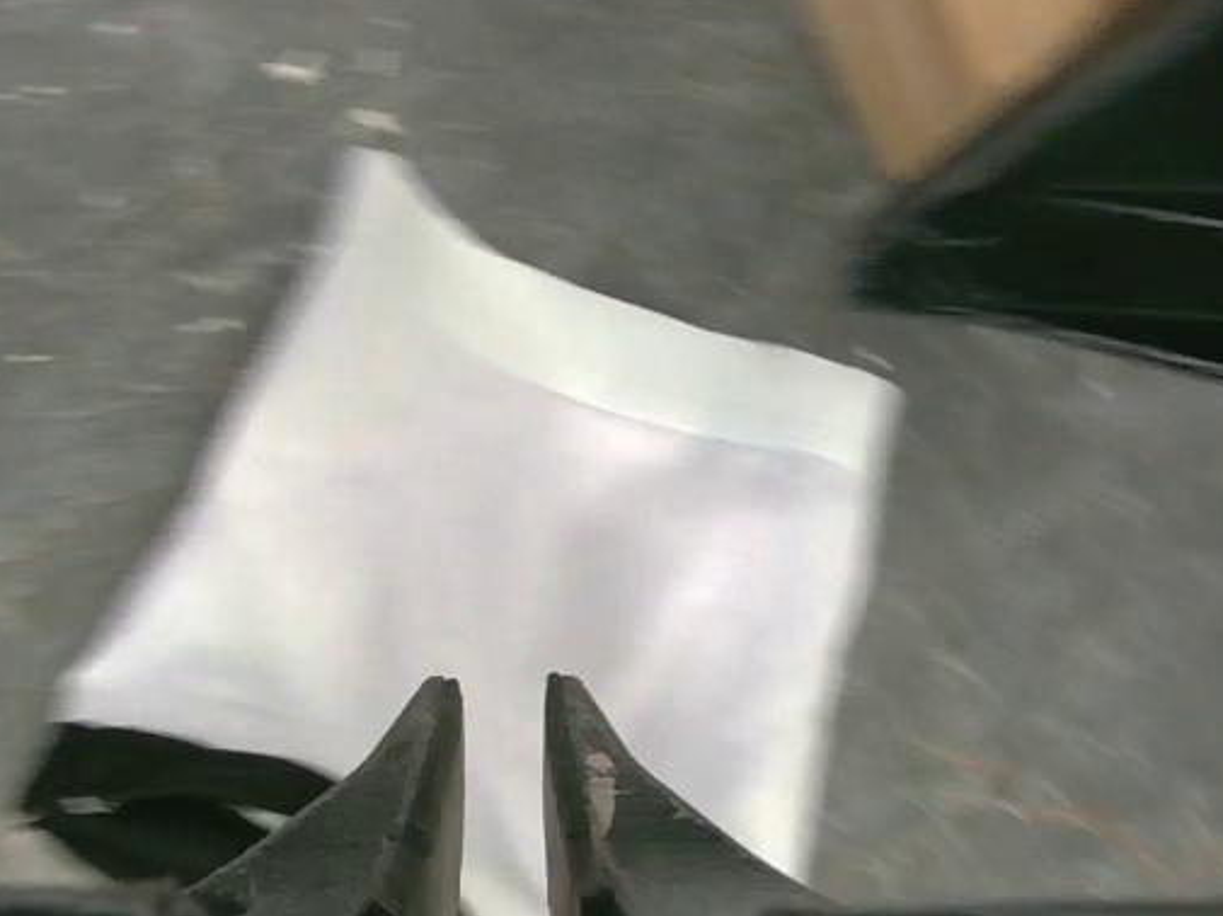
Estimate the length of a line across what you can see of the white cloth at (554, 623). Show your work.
Physical span: about 17.6 cm
Endpoints: (215, 439), (819, 767)
Apparent span = sqrt((819 - 215)^2 + (767 - 439)^2) = 687 px
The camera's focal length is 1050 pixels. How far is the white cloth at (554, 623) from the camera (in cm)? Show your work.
Depth = focal length * physical span / apparent span = 1050 * 17.6 / 687 = 26.9 cm
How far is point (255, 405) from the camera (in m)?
0.263
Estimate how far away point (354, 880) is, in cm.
7.9
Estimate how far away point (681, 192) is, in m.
0.304
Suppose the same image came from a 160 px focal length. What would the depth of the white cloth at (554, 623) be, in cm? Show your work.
Depth = focal length * physical span / apparent span = 160 * 17.6 / 687 = 4.1 cm
